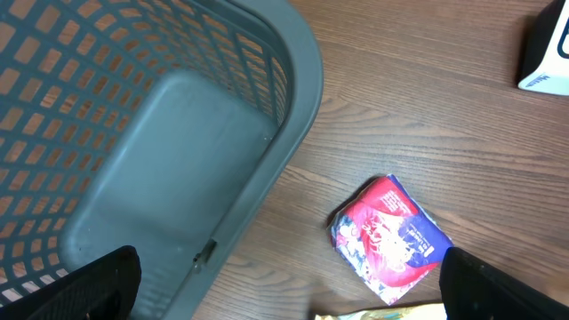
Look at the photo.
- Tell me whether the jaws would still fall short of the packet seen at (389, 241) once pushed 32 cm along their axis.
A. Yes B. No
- B
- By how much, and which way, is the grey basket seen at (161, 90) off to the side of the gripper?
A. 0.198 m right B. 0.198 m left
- B
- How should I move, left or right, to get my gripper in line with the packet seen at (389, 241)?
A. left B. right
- B
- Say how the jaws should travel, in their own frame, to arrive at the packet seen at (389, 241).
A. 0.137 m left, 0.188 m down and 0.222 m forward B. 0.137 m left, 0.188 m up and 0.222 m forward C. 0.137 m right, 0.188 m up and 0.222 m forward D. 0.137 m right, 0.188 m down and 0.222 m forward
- D
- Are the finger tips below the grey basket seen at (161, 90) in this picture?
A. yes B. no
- A
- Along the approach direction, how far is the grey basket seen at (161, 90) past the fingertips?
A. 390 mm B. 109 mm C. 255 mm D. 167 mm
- A
